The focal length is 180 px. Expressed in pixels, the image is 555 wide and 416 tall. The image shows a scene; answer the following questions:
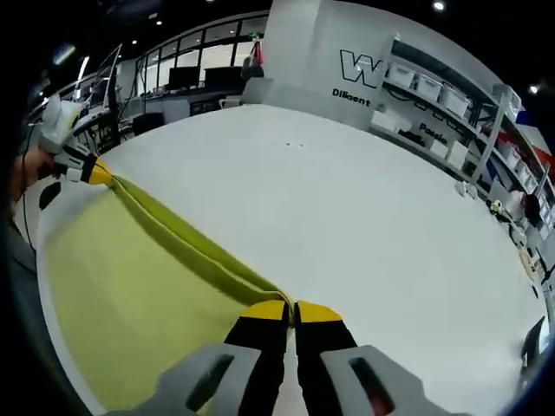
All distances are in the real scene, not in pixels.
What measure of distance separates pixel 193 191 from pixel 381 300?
0.270m

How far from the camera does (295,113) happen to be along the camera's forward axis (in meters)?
0.820

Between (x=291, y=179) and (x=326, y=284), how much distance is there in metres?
0.185

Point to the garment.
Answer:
(121, 286)

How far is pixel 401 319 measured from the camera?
138 mm

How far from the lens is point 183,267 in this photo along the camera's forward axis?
14.7cm

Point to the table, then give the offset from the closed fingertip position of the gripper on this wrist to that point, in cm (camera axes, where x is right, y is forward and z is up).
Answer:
(364, 217), offset (10.1, 12.6, 5.5)

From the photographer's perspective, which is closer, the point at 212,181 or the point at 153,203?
the point at 153,203

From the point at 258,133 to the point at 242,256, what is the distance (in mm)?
397

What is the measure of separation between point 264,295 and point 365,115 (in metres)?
2.651

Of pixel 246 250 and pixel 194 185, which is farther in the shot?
pixel 194 185

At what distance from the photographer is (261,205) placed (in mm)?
234

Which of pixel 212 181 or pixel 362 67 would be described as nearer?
pixel 212 181

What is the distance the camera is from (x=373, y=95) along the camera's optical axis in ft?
6.110

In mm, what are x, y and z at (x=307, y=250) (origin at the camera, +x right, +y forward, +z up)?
(21, 192, -36)

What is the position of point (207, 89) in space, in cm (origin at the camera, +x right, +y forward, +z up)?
(-112.7, 192.6, 178.0)

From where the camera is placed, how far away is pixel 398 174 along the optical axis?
0.434 metres

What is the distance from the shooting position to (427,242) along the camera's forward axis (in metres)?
0.236

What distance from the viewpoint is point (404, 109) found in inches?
69.81
